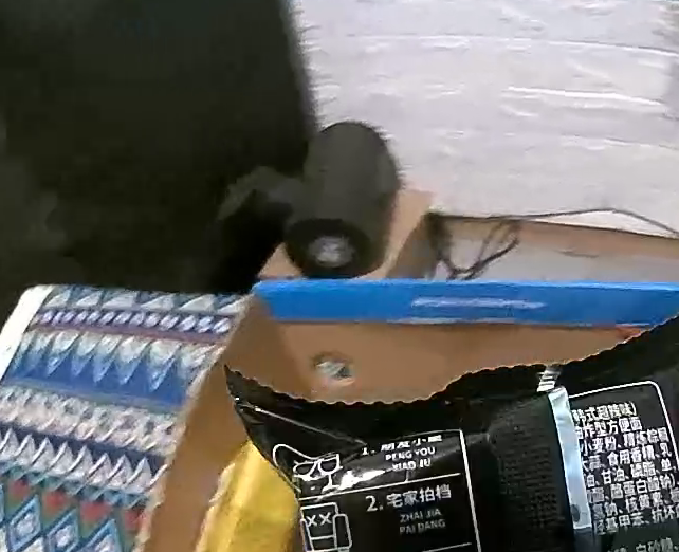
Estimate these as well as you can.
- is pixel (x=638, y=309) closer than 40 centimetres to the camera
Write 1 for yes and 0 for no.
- 1
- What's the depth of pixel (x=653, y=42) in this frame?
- About 72.0 centimetres.
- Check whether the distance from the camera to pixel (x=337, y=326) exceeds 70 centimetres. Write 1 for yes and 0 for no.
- 0
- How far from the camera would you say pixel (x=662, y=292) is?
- About 25.5 centimetres.
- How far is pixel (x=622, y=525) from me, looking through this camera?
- About 8.4 centimetres.
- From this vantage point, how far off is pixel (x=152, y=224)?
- About 68.3 centimetres.
